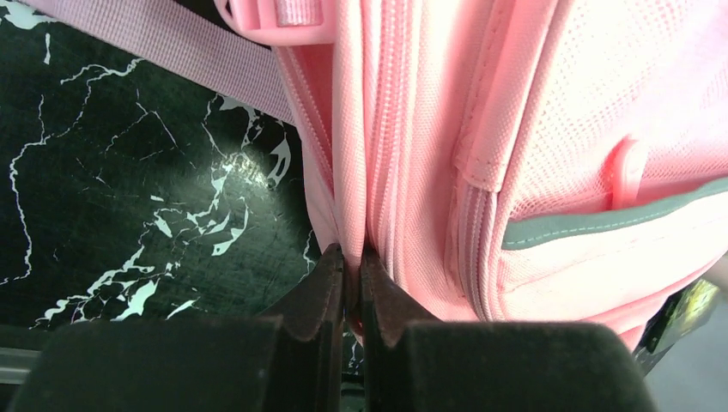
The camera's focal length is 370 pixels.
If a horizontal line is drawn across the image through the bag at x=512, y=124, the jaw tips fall below it.
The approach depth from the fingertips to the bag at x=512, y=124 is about 1 cm.
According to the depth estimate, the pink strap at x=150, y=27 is 15 cm from the camera.
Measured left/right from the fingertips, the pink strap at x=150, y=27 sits 8 cm left.
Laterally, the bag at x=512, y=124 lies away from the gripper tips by 5 cm right.
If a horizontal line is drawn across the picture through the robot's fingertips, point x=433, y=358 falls below it.
